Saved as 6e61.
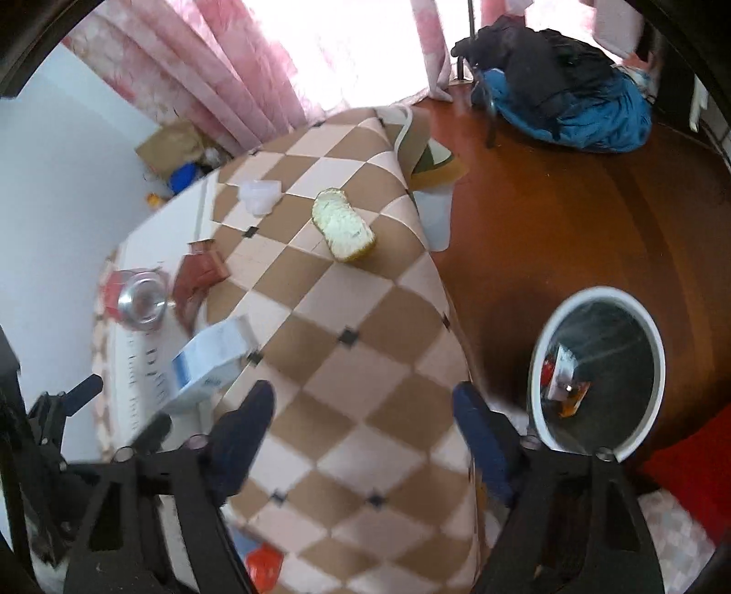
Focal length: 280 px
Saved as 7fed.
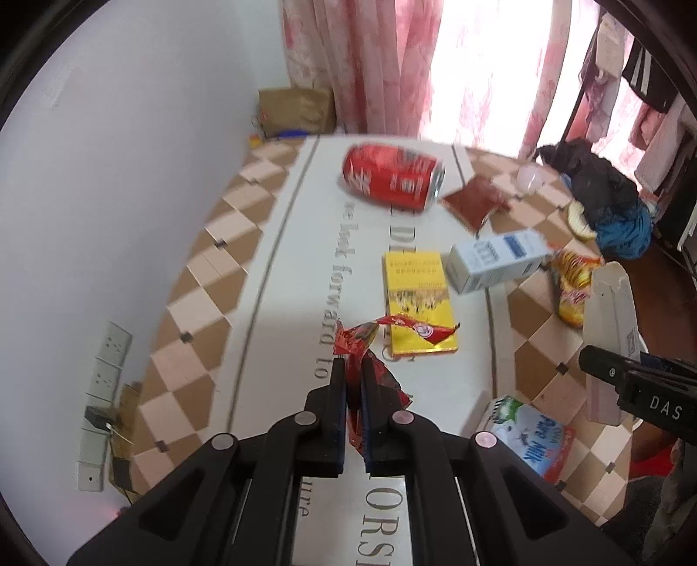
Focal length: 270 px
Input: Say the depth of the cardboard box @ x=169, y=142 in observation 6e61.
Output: The depth is 69.9 cm.
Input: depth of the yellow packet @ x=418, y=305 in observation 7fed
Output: 22.4 cm or so.
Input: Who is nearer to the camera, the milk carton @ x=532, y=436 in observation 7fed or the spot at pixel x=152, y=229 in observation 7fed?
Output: The milk carton @ x=532, y=436 in observation 7fed, by the look of it.
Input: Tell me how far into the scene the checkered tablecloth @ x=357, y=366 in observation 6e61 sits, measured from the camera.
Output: The checkered tablecloth @ x=357, y=366 in observation 6e61 sits about 19.5 cm away.
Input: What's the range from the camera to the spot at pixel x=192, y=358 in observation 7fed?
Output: I'd estimate 21.9 cm.
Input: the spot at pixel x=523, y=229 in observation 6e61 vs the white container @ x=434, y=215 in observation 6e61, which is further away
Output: the spot at pixel x=523, y=229 in observation 6e61
